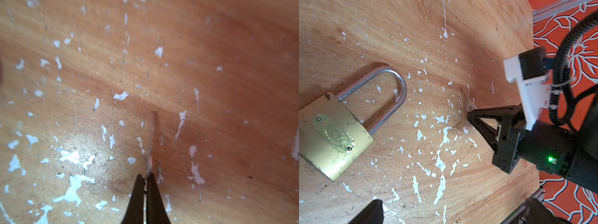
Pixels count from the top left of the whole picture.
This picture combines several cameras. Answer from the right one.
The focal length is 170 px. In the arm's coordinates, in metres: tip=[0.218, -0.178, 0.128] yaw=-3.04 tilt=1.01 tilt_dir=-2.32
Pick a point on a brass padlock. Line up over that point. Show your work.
Brass padlock: pixel (326, 137)
Going straight down, the gripper lands at: (363, 176)
Offset right in the image ≈ -0.037 m
Offset up in the image ≈ 0.038 m
Image right, in the arm's axes = (cos(yaw), sin(yaw)) = (cos(-3.04), sin(-3.04)) = (-0.995, -0.101)
Image up, in the arm's axes = (-sin(yaw), cos(yaw)) = (0.101, -0.995)
Move = offset right × image right + offset up × image up = -0.037 × (-0.995, -0.101) + 0.038 × (0.101, -0.995) = (0.041, -0.034) m
New position = tip + move = (0.218, -0.178) + (0.041, -0.034) = (0.259, -0.212) m
Distance to move = √(0.041² + (-0.034)²) = 0.053 m
Already lined up (within 0.02 m)? 0.053 ≥ 0.02, so no
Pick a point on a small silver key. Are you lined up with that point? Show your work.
Small silver key: pixel (465, 98)
Going straight down, the gripper lands at: (363, 176)
Offset right in the image ≈ 0.172 m
Offset up in the image ≈ 0.101 m
Image right, in the arm's axes = (cos(yaw), sin(yaw)) = (cos(-3.04), sin(-3.04)) = (-0.995, -0.101)
Image up, in the arm's axes = (-sin(yaw), cos(yaw)) = (0.101, -0.995)
Move = offset right × image right + offset up × image up = 0.172 × (-0.995, -0.101) + 0.101 × (0.101, -0.995) = (-0.161, -0.118) m
New position = tip + move = (0.218, -0.178) + (-0.161, -0.118) = (0.057, -0.296) m
Distance to move = √((-0.161)² + (-0.118)²) = 0.200 m
Lined up (within 0.02 m)? 0.200 ≥ 0.02, so no
